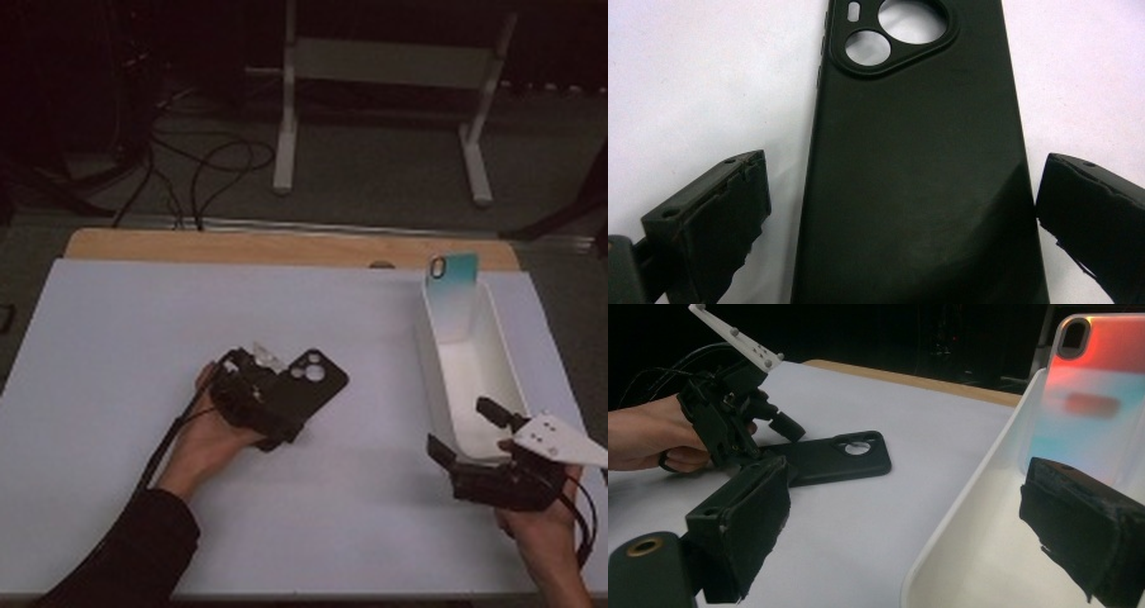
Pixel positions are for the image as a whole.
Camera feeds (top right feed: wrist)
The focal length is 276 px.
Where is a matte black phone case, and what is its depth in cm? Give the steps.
Location: (918, 184)
Edge pixels: (811, 152), (1025, 152)
Span in the image = 1025 − 811 = 214 px
True span ≈ 6.9 cm
Distance from the camera = focal length × true span ÷ span in the image = 276 × 6.9 ÷ 214 = 8.9 cm
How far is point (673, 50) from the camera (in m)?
0.114
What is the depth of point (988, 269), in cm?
7.8
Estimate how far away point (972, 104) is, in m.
0.093
